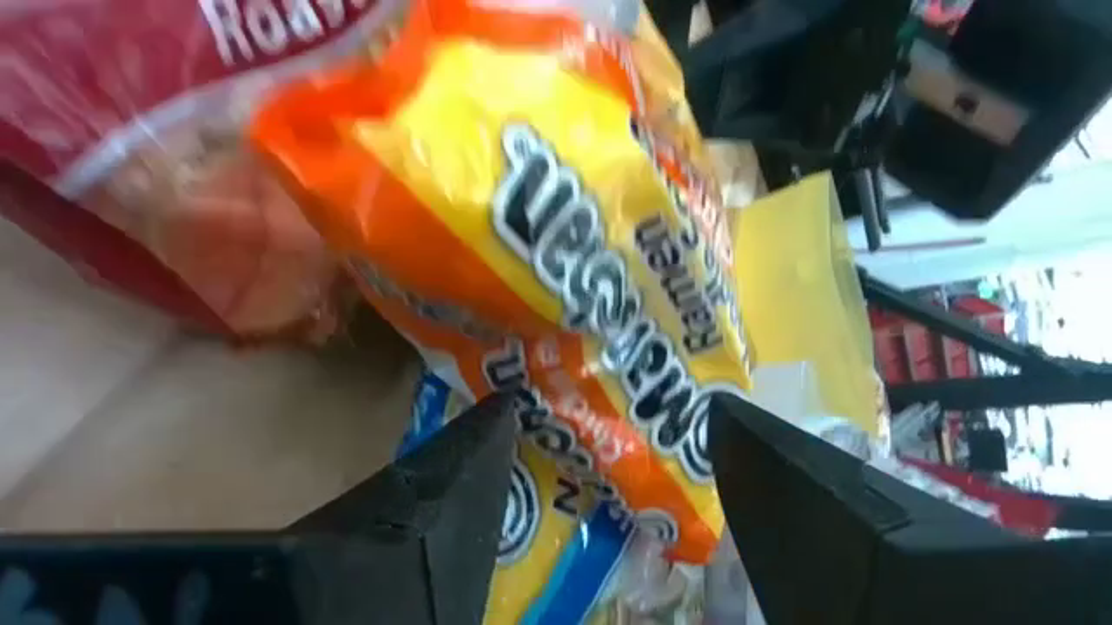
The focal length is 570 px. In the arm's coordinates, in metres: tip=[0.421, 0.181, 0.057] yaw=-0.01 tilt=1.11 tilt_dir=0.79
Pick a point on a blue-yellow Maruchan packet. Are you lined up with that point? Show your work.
Blue-yellow Maruchan packet: pixel (565, 535)
Going straight down, the gripper lands at: (612, 415)
Gap right in the picture ≈ 0.019 m (as if seen from straight overhead; perspective puts the point's pixel left of the landing spot)
Gap up in the picture ≈ -0.022 m
Picture right, in the arm's axes = (cos(yaw), sin(yaw)) = (cos(-0.01), sin(-0.01)) = (1.000, -0.010)
Picture up, in the arm's axes = (-sin(yaw), cos(yaw)) = (0.010, 1.000)
Move = gap right · picture right + gap up · picture up = 0.019 · (1.000, -0.010) + (-0.022) · (0.010, 1.000) = (0.019, -0.022) m
Goal = tip + move = (0.421, 0.181) + (0.019, -0.022) = (0.440, 0.159) m
Length of the move = √(0.019² + (-0.022)²) = 0.029 m
Lined up (within 0.02 m)? 0.029 ≥ 0.02, so no
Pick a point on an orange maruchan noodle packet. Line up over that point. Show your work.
Orange maruchan noodle packet: pixel (518, 219)
Going straight down, the gripper lands at: (612, 415)
Gap right in the picture ≈ -0.044 m
Gap up in the picture ≈ 0.019 m
Picture right, in the arm's axes = (cos(yaw), sin(yaw)) = (cos(-0.01), sin(-0.01)) = (1.000, -0.010)
Picture up, in the arm's axes = (-sin(yaw), cos(yaw)) = (0.010, 1.000)
Move = gap right · picture right + gap up · picture up = -0.044 · (1.000, -0.010) + 0.019 · (0.010, 1.000) = (-0.044, 0.019) m
Goal = tip + move = (0.421, 0.181) + (-0.044, 0.019) = (0.377, 0.200) m
Length of the move = √((-0.044)² + 0.019²) = 0.048 m
Lined up before moving (within 0.02 m)? 0.048 ≥ 0.02, so no
